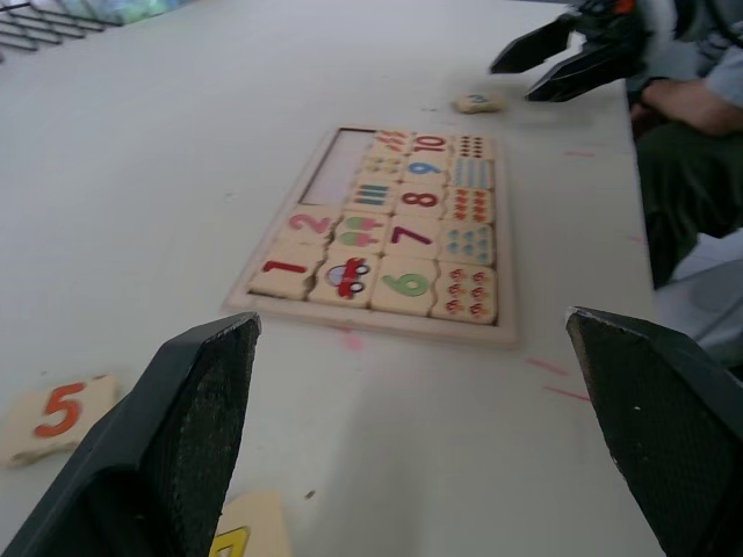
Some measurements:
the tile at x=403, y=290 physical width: 2.6 centimetres
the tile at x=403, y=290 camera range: 20.9 centimetres
